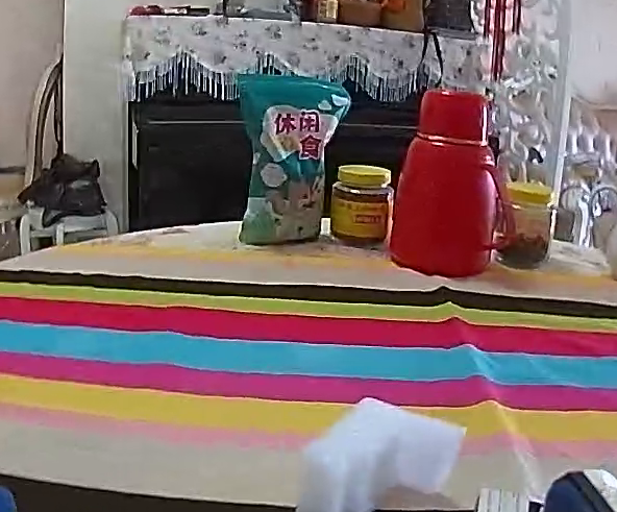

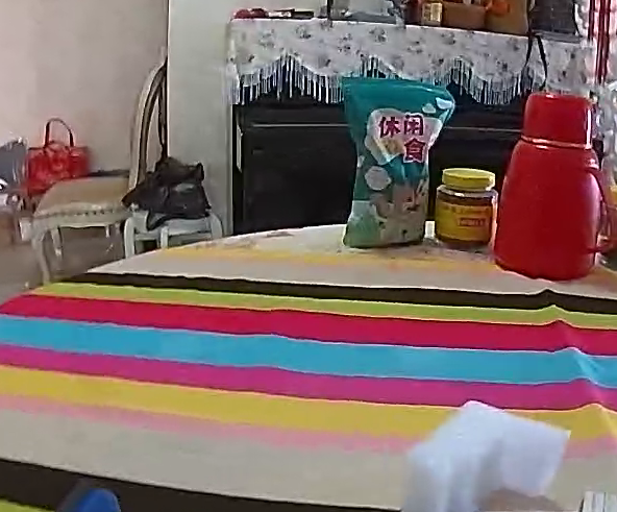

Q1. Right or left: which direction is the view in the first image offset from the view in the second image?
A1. right

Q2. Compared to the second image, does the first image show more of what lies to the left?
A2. no

